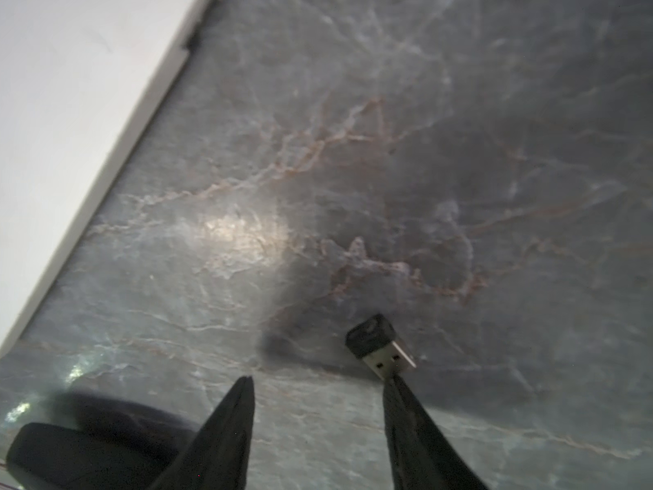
A string stretched from the spot at (287,30) to the spot at (194,235) would measure 0.058m.
Measured from the camera, the spot at (331,472) is 0.122m away.
The direct distance between the spot at (401,282) and the spot at (605,188) works out to 0.049m.
